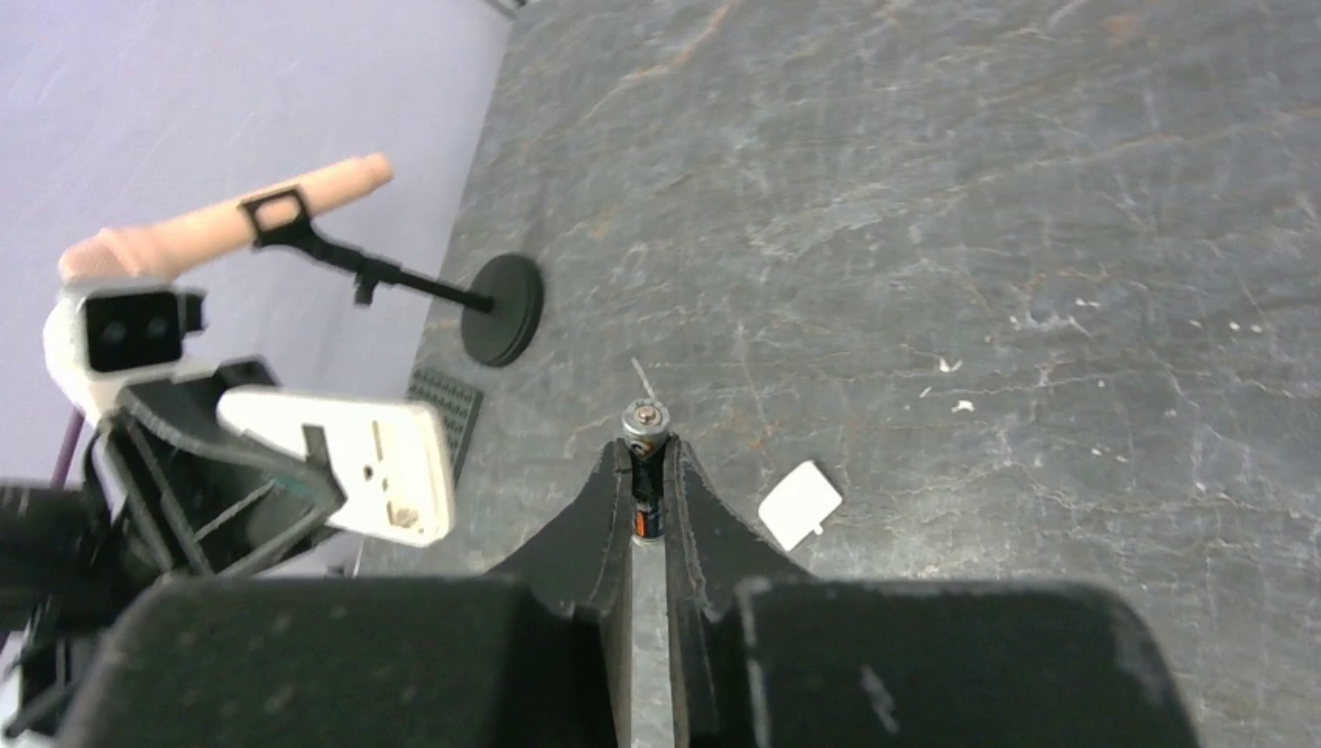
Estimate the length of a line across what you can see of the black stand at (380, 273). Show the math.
Real size ≈ 23.3 cm
Edge pixels: (256, 236), (538, 320)
Size in the image = sqrt((538 - 256)^2 + (320 - 236)^2) = 294 px
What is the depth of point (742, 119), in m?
0.51
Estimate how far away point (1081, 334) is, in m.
0.33
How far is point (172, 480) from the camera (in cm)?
29.3
